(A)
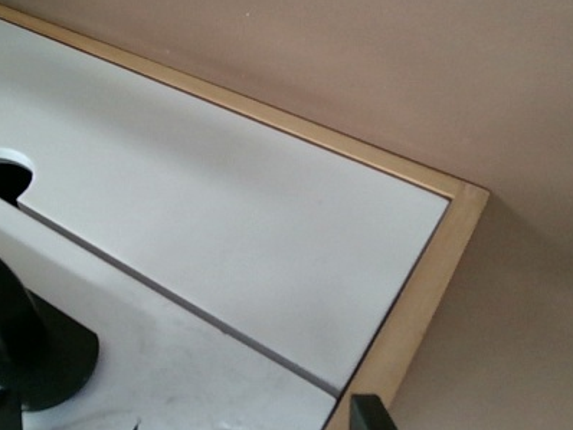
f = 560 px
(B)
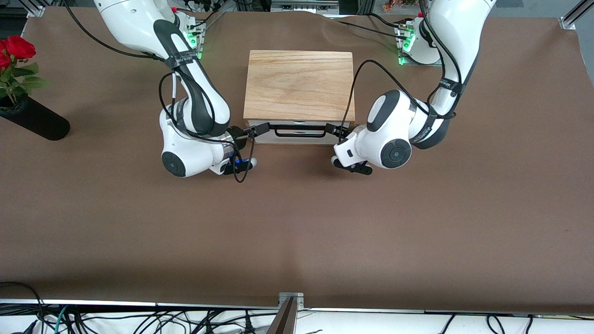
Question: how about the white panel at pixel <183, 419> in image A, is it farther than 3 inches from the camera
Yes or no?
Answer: Yes

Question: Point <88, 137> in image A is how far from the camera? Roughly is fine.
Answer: 9 inches

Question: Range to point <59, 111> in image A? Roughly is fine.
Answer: 9 inches

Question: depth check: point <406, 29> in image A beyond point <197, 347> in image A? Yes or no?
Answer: Yes

